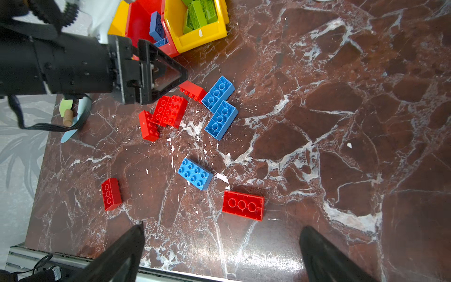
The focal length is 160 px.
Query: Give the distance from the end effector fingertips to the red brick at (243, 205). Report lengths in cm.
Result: 16.6
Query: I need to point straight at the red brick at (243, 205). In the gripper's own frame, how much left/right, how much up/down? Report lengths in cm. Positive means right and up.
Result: (3.6, -10.9)
